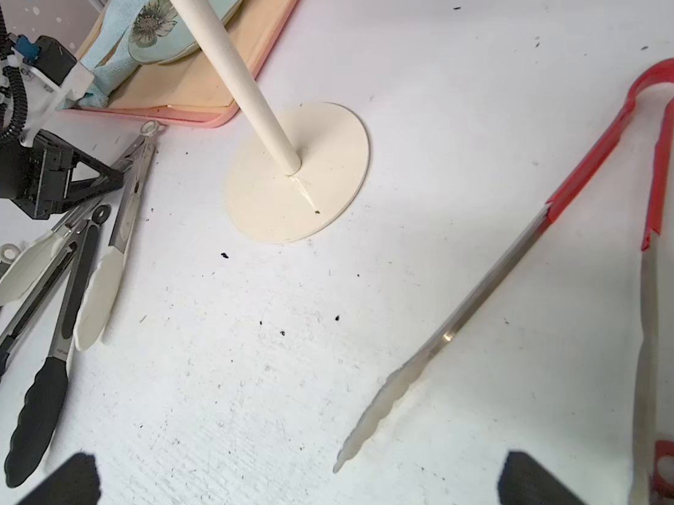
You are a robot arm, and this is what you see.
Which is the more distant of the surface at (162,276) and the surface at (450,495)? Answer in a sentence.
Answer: From the camera's viewpoint, the farther of the surface at (162,276) and the surface at (450,495) is the surface at (162,276).
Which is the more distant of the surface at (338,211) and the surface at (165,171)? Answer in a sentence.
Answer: From the camera's viewpoint, the farther of the surface at (338,211) and the surface at (165,171) is the surface at (165,171).
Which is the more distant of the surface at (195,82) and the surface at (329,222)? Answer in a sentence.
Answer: From the camera's viewpoint, the farther of the surface at (195,82) and the surface at (329,222) is the surface at (195,82).
